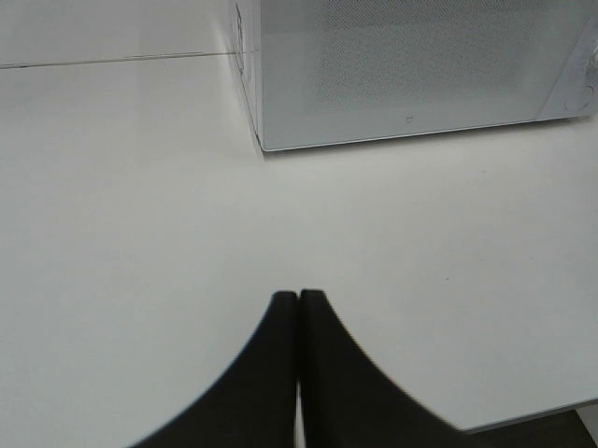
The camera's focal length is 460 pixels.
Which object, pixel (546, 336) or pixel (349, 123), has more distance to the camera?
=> Pixel (349, 123).
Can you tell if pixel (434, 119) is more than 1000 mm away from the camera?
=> No.
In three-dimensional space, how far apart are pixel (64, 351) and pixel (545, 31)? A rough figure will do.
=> 507 mm.
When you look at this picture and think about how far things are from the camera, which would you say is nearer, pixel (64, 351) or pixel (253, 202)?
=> Pixel (64, 351).
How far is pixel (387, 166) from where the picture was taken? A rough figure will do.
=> 499 mm.
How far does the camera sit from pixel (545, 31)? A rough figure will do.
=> 445 mm.
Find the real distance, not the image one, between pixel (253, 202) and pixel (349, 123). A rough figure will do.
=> 130 mm.
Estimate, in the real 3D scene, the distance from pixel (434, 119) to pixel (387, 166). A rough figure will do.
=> 74 mm.
